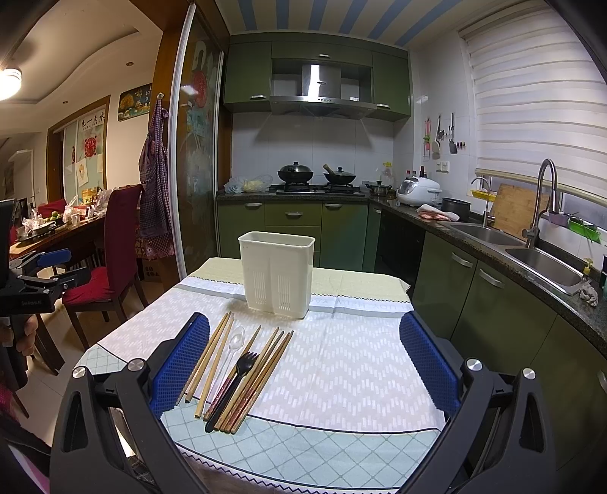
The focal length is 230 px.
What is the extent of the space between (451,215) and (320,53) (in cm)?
178.6

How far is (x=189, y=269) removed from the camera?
1370 mm

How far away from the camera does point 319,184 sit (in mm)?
2348

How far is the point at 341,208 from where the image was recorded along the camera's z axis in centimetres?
190.6

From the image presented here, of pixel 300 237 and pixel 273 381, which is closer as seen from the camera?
pixel 273 381

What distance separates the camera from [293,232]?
195.6 cm

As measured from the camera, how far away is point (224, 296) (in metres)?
0.537

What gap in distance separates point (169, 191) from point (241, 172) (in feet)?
4.260

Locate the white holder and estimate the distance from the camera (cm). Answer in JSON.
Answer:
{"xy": [275, 273], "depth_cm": 44.2}

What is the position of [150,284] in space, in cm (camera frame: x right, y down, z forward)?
(-150.3, 32.7, 195.6)

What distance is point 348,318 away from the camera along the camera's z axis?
467 millimetres

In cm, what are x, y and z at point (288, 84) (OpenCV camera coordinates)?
(-13.0, -172.7, 197.5)

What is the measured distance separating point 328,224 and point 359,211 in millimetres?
287

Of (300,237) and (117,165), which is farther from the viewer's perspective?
(117,165)

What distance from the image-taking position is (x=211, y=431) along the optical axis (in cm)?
21.5

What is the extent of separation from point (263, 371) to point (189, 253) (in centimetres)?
123.2

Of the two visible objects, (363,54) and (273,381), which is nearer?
(273,381)

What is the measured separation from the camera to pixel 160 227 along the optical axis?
49.02 inches
